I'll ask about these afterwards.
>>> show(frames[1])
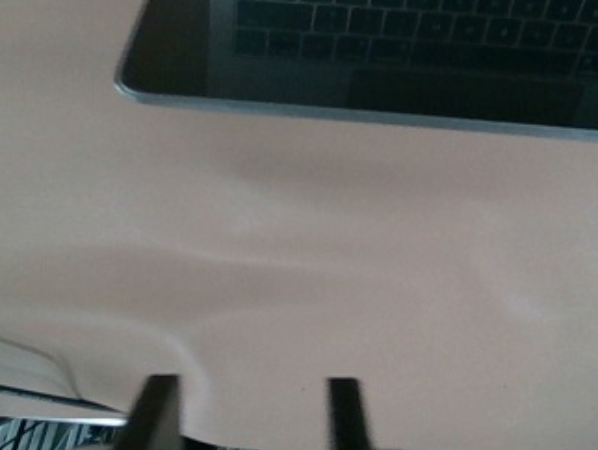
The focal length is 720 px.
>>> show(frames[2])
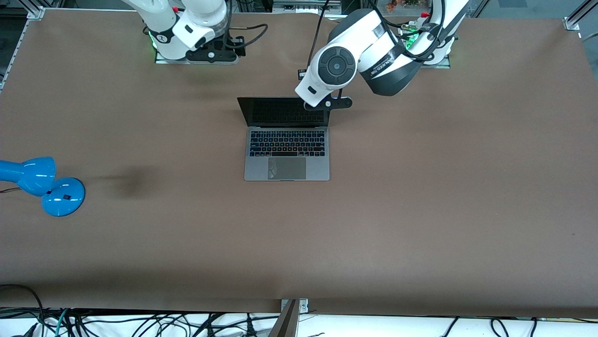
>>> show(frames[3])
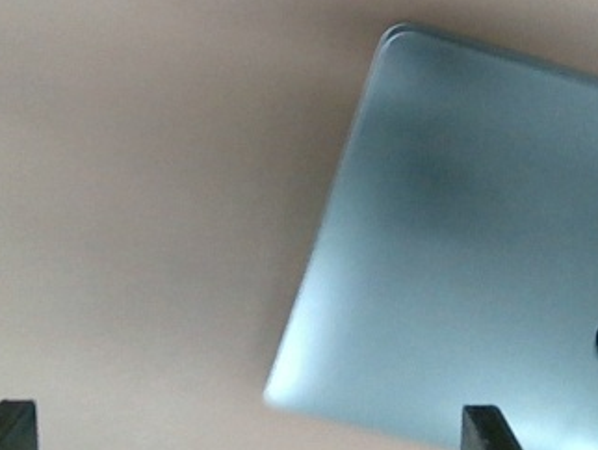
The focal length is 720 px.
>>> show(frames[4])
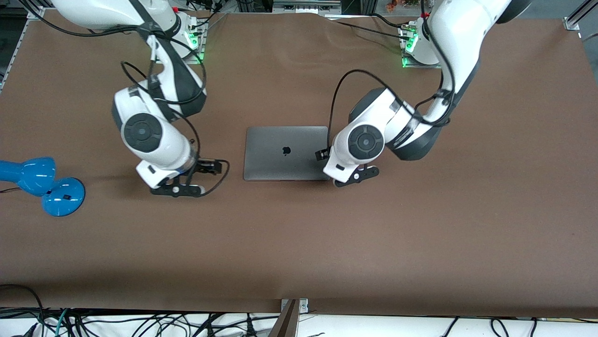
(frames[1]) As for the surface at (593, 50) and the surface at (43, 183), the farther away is the surface at (43, 183).
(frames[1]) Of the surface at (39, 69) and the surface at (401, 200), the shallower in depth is the surface at (39, 69).
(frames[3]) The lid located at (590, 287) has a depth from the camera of 33.3 cm.
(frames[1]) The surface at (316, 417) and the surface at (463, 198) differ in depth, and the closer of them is the surface at (463, 198).
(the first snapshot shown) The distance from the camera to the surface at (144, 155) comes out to 45.3 cm.
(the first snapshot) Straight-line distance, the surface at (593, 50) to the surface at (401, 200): 27.3 cm.
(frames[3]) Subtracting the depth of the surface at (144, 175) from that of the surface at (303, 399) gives 5.7 cm.
